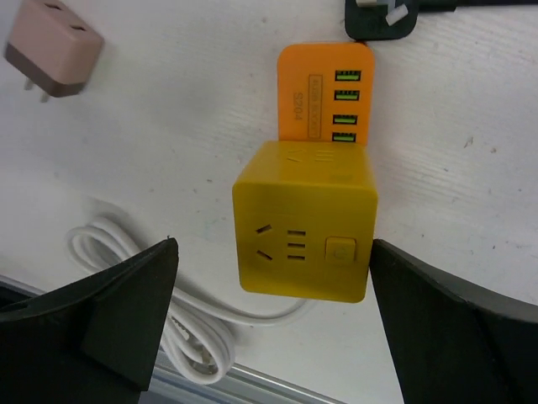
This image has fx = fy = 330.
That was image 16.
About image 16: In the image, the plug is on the left.
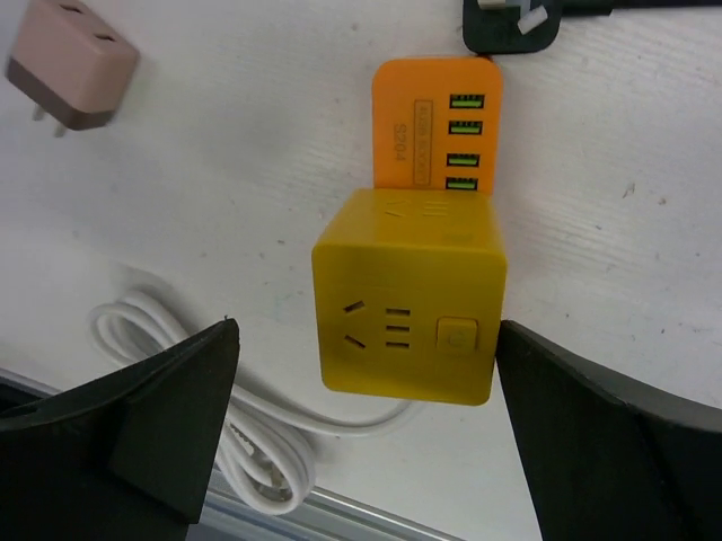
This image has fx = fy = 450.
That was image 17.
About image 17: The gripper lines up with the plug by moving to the left.
